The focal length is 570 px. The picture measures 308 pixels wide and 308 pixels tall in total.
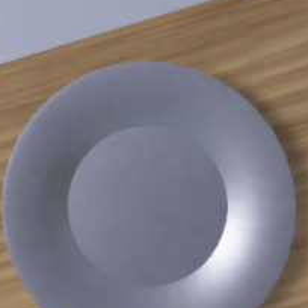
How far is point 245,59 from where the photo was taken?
1.045ft

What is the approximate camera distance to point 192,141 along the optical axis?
31.8cm

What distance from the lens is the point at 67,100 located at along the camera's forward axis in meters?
0.311

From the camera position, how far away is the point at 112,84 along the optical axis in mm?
310

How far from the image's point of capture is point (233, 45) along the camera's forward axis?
1.046 ft

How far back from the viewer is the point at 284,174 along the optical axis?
305mm

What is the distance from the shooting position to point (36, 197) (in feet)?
1.038

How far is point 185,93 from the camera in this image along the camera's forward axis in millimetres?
309
